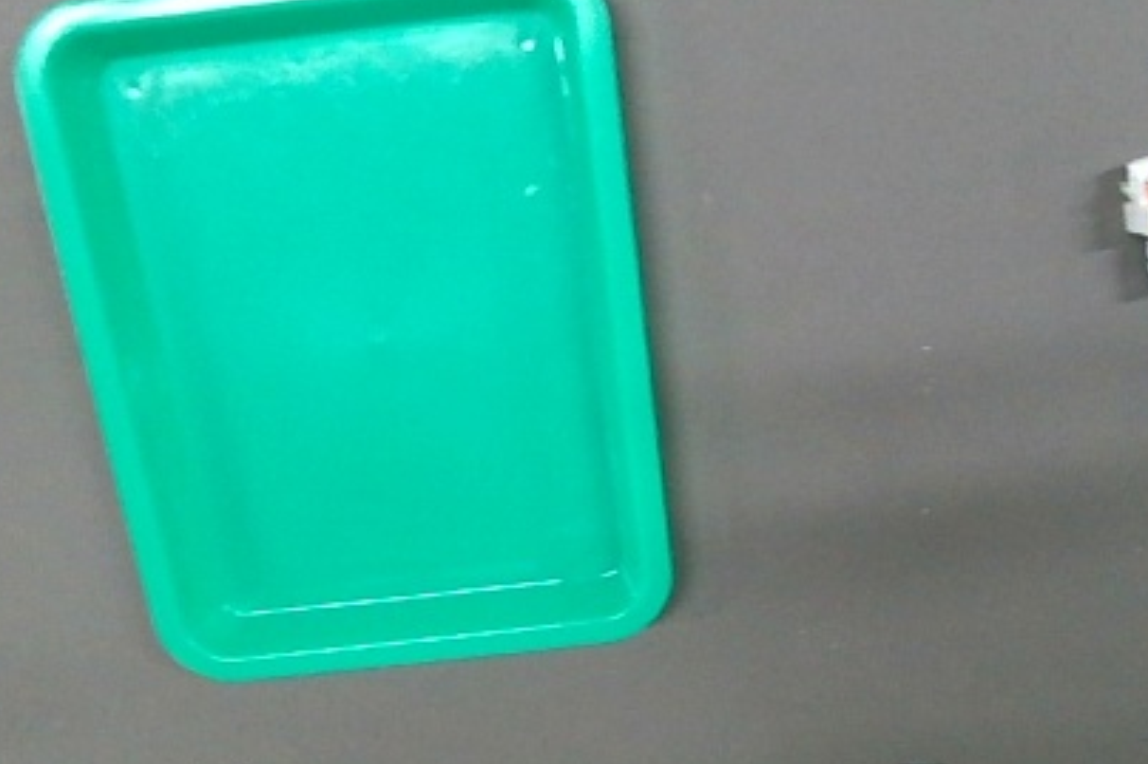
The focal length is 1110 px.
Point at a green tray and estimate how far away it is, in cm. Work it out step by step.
Pixel: (339, 208)
Edges: (84, 350), (640, 285)
Size in the image = sqrt((640 - 84)**2 + (350 - 285)**2) = 560 px
Actual size ~ 26.4 cm
Distance from the camera = focal length * actual size / size in the image = 1110 * 26.4 / 560 = 52.3 cm
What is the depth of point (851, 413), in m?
0.56
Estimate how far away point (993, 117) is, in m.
0.52
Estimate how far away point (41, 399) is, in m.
0.55
